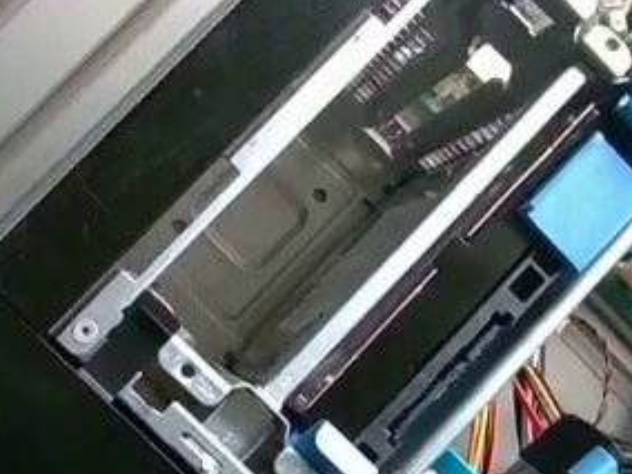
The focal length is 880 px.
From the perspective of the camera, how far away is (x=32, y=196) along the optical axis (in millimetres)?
339

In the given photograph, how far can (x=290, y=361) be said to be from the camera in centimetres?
19.8

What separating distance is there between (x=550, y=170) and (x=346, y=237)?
0.15 metres

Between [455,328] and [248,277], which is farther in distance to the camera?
[248,277]

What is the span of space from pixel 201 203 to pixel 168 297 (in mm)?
170

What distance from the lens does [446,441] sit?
0.21 m

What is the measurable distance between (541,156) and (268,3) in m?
0.08

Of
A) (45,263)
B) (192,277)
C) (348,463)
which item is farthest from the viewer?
(192,277)

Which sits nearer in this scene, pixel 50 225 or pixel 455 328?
pixel 50 225

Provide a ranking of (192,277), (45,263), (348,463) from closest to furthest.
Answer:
(45,263) → (348,463) → (192,277)

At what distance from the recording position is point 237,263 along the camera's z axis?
1.150ft

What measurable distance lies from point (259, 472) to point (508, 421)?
16.3 cm

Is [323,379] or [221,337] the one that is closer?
[323,379]

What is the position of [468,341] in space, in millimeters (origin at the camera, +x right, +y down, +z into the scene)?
(35, 25, 209)

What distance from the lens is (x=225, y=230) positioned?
0.35 m

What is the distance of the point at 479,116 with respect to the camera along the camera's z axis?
11.00 inches

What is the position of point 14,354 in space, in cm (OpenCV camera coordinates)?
(-5.9, 2.3, 16.6)

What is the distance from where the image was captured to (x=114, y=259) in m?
0.17

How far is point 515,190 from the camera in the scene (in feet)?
0.70

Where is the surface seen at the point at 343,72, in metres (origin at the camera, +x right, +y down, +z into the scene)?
(0.005, -0.035, 0.192)

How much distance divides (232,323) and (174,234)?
0.568 ft

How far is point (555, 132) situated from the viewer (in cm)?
21.6

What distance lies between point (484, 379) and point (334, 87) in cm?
7.7
